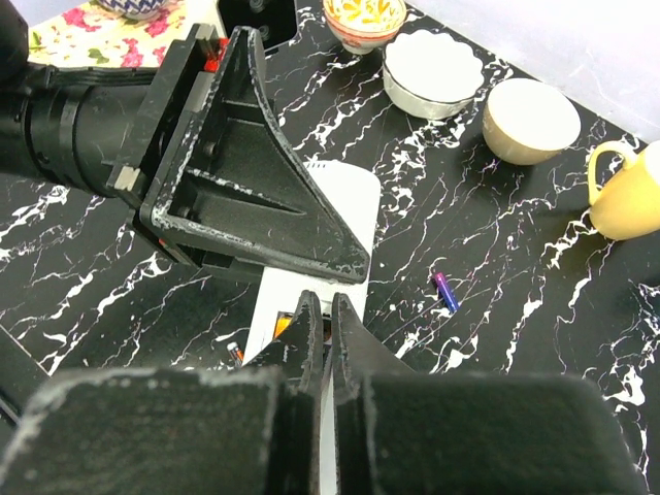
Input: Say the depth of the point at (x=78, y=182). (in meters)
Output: 0.186 m
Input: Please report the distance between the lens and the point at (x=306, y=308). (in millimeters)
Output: 127 mm
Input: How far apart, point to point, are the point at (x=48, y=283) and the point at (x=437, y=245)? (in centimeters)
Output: 40.6 cm
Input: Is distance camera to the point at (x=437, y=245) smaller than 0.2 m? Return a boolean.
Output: False
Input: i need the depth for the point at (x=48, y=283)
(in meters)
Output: 0.394 m
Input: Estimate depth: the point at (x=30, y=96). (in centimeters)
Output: 17.3 cm
